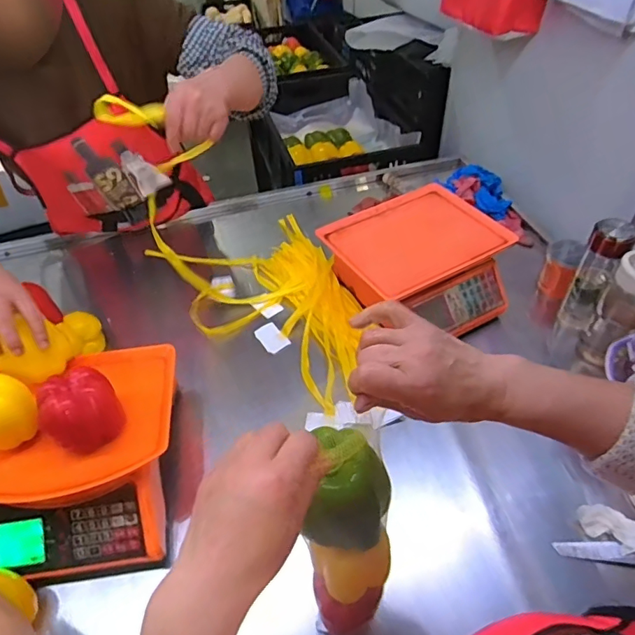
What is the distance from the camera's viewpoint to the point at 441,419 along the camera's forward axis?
384 mm

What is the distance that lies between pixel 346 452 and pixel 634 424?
231 millimetres

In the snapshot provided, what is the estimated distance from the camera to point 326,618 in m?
0.51

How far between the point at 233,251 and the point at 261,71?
1.287ft

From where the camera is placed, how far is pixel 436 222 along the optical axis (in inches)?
38.14

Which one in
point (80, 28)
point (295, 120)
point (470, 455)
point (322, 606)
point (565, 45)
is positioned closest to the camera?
point (322, 606)

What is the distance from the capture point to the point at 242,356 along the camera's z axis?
882mm

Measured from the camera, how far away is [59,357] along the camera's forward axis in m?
0.67

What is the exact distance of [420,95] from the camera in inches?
60.78

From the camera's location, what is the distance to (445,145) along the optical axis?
1627 mm

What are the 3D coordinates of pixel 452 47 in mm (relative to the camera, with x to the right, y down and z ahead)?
(390, -777, 1432)

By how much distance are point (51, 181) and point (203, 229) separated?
13.83 inches

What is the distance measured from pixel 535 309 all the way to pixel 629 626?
0.83 metres

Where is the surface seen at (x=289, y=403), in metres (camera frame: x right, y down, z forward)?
(-0.045, 0.143, 0.796)

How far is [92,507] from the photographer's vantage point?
623 mm

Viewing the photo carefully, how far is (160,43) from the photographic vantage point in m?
0.89

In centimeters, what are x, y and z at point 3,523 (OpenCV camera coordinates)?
(-40.2, 26.4, 61.7)

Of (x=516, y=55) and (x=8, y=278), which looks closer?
(x=8, y=278)

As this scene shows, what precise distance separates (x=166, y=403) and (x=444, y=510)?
16.77 inches

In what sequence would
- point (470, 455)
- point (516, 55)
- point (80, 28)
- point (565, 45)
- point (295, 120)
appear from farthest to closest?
point (295, 120) → point (516, 55) → point (565, 45) → point (80, 28) → point (470, 455)

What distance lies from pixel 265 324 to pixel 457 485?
0.45 m

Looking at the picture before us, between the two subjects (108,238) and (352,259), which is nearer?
(352,259)

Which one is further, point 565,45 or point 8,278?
point 565,45
